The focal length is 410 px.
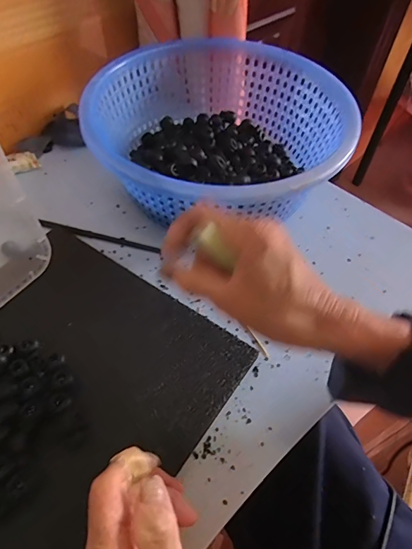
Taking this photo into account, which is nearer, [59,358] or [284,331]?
[284,331]

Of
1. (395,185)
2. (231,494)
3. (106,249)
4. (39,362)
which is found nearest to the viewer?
(231,494)

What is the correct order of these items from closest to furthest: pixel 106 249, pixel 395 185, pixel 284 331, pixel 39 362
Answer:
pixel 284 331, pixel 39 362, pixel 106 249, pixel 395 185

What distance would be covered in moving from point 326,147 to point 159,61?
22.7cm

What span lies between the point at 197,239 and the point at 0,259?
23.1cm

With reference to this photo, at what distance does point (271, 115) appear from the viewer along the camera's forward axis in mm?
530

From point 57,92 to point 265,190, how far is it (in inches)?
13.99

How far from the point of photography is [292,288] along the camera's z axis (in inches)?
9.71

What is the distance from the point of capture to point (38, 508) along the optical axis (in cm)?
26.9

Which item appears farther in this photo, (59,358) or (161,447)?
(59,358)

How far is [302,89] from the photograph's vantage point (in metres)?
0.485

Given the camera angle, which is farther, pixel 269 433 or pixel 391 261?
pixel 391 261

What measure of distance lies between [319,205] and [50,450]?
0.370m

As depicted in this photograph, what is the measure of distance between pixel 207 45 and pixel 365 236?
306 millimetres

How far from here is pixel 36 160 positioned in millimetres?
503

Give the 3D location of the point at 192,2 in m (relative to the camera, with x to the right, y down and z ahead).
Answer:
(-0.016, -0.333, 0.499)

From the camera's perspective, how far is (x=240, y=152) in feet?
1.570

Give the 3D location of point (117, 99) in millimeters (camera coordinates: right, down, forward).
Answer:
(-101, -200, 466)

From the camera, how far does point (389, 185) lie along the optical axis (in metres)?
1.743

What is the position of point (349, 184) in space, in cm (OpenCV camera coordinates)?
(61.4, -38.5, 174.2)

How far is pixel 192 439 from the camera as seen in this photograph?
304 mm

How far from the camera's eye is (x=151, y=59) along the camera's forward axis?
19.04 inches

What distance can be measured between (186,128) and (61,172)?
16.8cm
